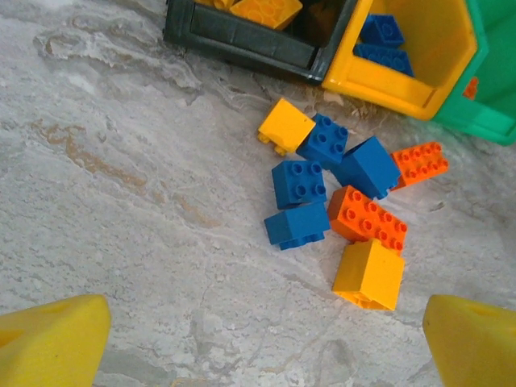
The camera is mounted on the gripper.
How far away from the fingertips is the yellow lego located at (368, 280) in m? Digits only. 0.140
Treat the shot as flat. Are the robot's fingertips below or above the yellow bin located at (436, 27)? below
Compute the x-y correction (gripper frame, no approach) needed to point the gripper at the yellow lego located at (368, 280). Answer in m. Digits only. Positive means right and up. +0.069, -0.072
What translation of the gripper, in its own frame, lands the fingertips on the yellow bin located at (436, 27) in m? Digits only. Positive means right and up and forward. +0.157, +0.086, +0.260
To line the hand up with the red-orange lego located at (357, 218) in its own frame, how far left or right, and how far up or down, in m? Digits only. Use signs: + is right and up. +0.069, -0.047
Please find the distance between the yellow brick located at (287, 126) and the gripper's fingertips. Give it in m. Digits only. 0.158
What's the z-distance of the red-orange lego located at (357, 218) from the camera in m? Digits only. 0.238
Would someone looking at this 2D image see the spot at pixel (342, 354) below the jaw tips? yes
